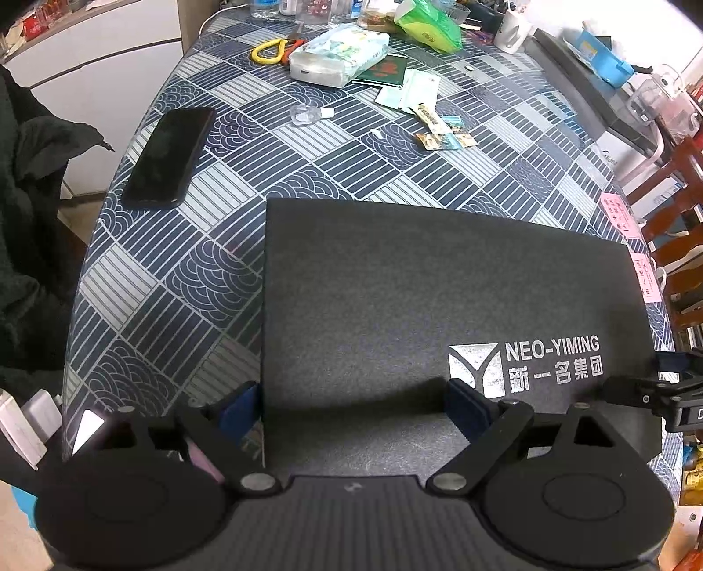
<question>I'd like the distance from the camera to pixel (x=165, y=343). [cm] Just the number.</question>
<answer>25.0</answer>
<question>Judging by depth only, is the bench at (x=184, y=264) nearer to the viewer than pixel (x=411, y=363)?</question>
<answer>No.</answer>
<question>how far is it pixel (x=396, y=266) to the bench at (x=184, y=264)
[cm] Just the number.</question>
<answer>21.0</answer>
